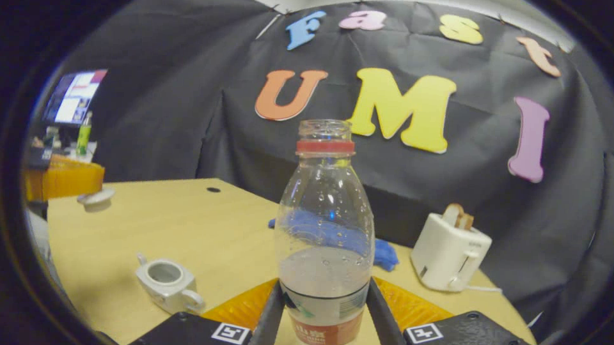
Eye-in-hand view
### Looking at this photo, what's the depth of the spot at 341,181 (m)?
0.107 metres

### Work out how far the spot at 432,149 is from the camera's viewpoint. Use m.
0.544 metres

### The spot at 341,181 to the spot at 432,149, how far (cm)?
57.5 centimetres

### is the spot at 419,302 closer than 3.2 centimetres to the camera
No

